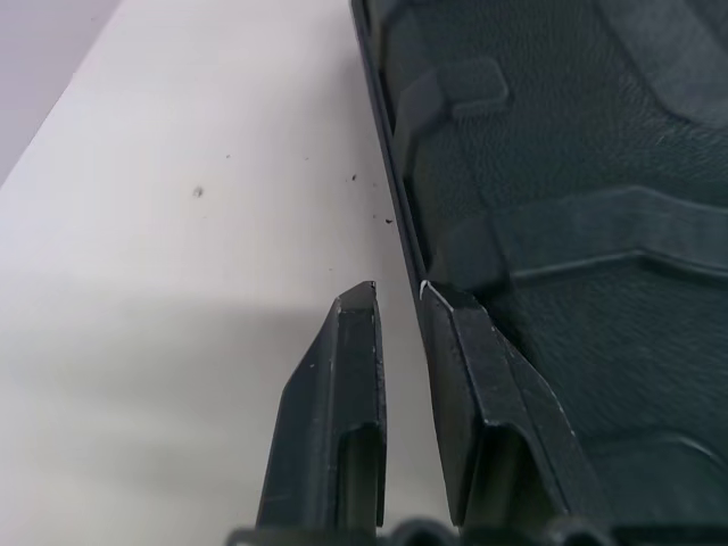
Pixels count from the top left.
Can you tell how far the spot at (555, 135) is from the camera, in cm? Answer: 11.0 centimetres
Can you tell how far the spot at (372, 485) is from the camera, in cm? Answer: 6.3 centimetres
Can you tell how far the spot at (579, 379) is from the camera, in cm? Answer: 8.1 centimetres
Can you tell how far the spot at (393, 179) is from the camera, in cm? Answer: 13.8 centimetres
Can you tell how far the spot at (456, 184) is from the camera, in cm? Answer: 10.6 centimetres
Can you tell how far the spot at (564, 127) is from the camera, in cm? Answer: 11.1 centimetres
